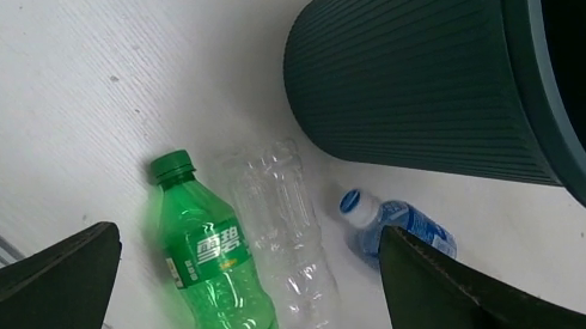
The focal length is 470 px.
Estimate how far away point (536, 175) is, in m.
0.24
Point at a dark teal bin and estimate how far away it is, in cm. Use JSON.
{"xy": [486, 50], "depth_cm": 21.3}
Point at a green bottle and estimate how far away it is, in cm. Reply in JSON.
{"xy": [209, 261], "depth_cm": 32.9}
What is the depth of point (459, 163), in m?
0.28
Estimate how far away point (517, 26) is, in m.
0.19
